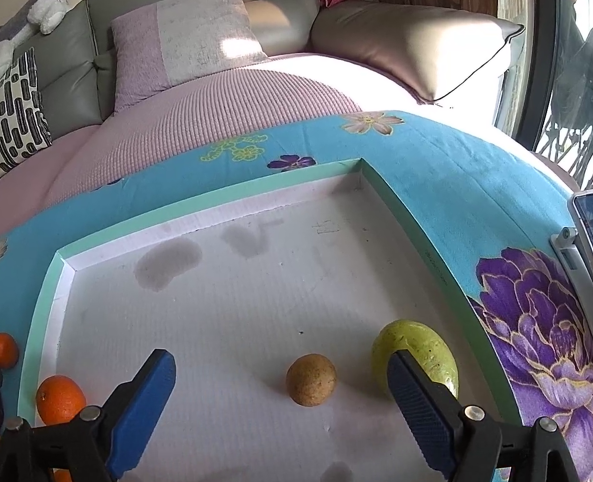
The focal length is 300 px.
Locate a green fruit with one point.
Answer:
(417, 351)

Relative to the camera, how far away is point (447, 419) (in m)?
0.062

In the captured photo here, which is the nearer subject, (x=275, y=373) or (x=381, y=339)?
(x=381, y=339)

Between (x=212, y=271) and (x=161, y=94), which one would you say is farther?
(x=161, y=94)

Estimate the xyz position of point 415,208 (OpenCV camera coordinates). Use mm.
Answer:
(100, -29, 230)

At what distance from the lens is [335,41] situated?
658 millimetres

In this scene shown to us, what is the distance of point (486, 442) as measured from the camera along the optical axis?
0.050m

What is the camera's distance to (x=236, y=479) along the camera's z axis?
0.365 ft

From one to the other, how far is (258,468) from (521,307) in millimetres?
193

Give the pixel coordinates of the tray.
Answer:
(202, 203)

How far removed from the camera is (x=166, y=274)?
21.0cm

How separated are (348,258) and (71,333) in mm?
230

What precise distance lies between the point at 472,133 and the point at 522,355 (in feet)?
0.974

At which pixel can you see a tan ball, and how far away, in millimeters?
(311,378), 127 millimeters

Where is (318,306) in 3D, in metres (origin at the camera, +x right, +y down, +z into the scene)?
(0.014, 0.040, 0.179)

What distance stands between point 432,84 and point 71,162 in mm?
700

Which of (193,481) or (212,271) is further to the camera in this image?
(212,271)

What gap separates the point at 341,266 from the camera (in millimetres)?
198

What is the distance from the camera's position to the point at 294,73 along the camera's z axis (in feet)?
1.647

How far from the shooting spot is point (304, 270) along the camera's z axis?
0.652ft
